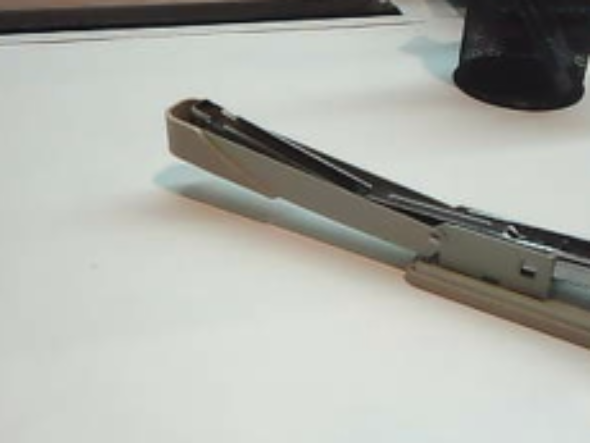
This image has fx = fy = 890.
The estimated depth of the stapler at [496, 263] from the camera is 365 mm.
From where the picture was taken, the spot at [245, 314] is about 364 mm away.
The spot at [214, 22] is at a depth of 651 mm.
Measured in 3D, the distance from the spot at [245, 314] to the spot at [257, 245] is 50 mm.
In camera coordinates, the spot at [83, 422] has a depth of 312 mm.
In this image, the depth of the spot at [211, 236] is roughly 411 mm.
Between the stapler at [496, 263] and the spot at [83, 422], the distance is 173 mm.
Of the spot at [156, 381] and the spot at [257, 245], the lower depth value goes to the spot at [156, 381].
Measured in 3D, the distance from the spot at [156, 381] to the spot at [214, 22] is 381 mm.
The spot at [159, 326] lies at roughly 356 mm from the camera.
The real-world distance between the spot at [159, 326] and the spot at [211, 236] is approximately 67 mm.
